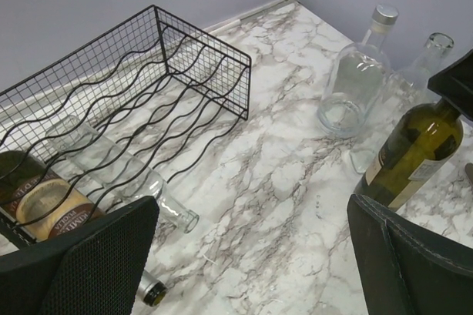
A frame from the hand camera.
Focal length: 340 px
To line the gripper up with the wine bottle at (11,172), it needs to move 0.33 m left.
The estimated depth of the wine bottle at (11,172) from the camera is 0.43 m.
